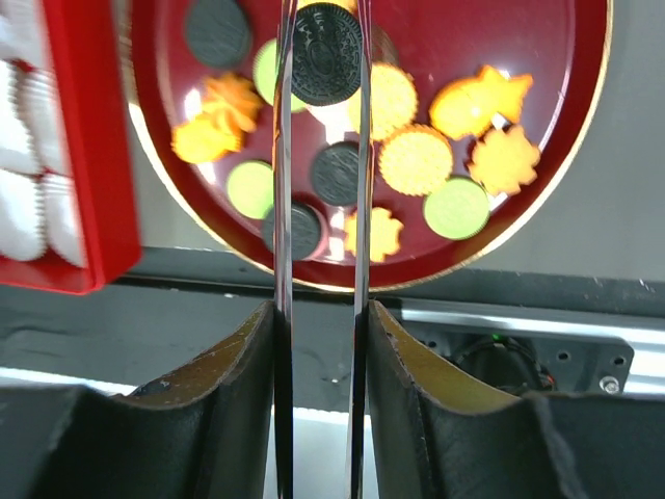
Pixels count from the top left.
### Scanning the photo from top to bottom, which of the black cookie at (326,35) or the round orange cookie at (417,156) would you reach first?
the black cookie

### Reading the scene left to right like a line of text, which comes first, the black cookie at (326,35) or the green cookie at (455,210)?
the black cookie

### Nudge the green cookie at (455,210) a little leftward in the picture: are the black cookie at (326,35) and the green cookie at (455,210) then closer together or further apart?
closer together

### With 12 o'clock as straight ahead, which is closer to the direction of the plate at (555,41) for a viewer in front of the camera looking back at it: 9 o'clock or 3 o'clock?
9 o'clock

